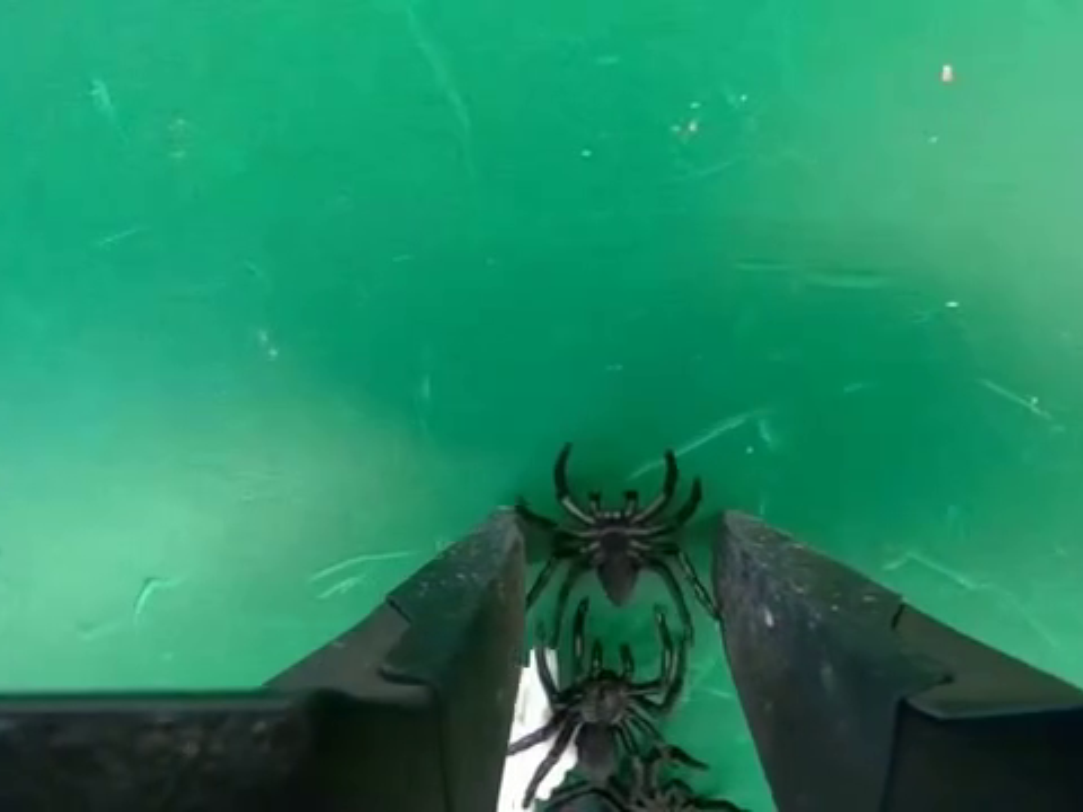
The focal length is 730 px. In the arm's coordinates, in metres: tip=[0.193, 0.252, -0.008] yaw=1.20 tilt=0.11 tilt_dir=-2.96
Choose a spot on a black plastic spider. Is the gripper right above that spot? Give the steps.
Black plastic spider: at (619, 544)
Spot straight below the gripper: (624, 539)
Gap right in the image: about -0.001 m
Gap up in the image: about 0.001 m
Image right, in the arm's axes = (cos(yaw), sin(yaw)) = (cos(1.20), sin(1.20)) = (0.362, 0.932)
Image up, in the arm's axes = (-sin(yaw), cos(yaw)) = (-0.932, 0.362)
Move = gap right * image right + gap up * image up = -0.001 * (0.362, 0.932) + 0.001 * (-0.932, 0.362) = (-0.001, -0.001) m
Target = tip + move = (0.193, 0.252) + (-0.001, -0.001) = (0.192, 0.251) m
Length of the move = sqrt((-0.001)^2 + (-0.001)^2) = 0.001 m
Lined up (within 0.02 m)? 0.001 < 0.02, so yes
